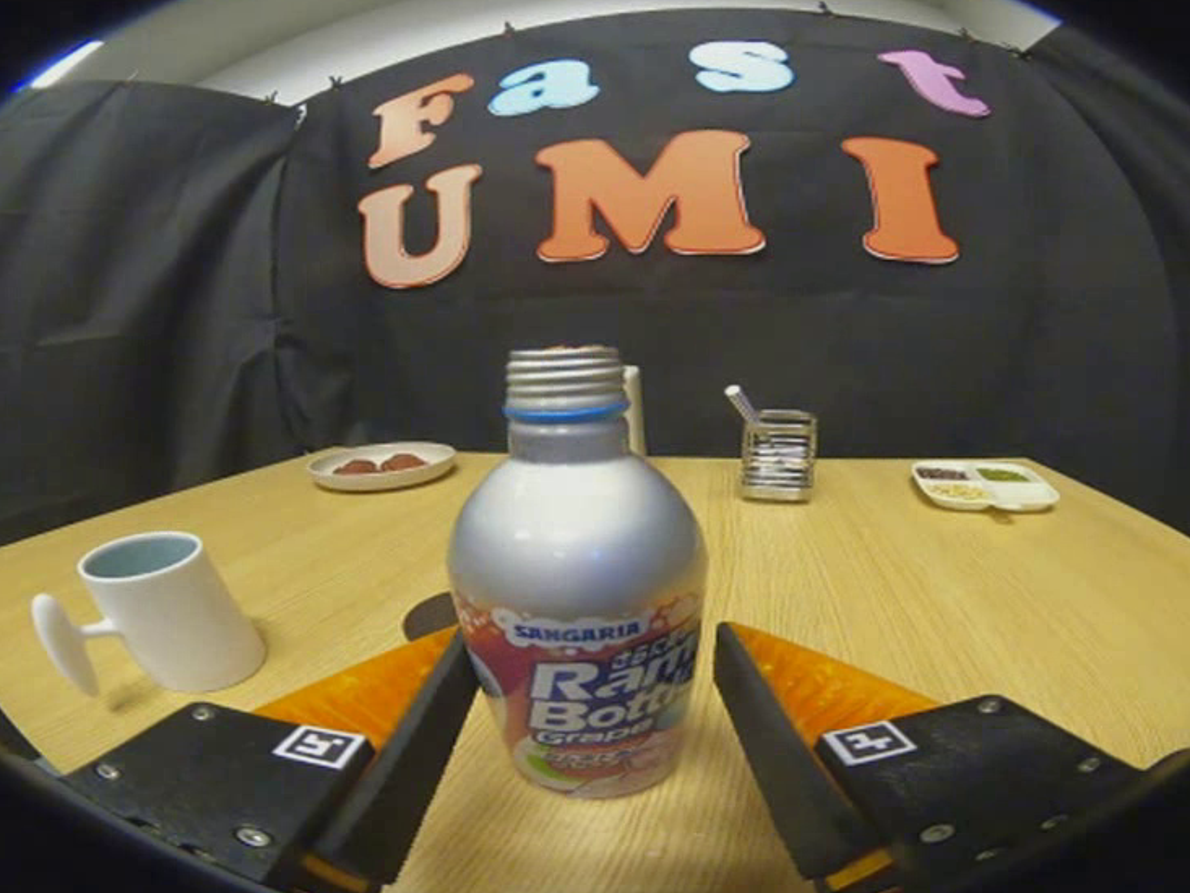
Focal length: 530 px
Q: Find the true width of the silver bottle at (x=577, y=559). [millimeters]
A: Roughly 66 mm
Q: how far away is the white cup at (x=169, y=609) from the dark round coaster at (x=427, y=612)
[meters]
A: Roughly 0.173 m
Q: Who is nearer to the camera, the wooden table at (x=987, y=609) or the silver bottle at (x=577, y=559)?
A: The silver bottle
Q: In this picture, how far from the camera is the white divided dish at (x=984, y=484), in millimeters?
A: Roughly 490 mm
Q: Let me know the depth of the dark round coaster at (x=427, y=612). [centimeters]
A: Roughly 33.1 cm
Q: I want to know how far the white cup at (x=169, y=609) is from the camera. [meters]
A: Roughly 0.196 m
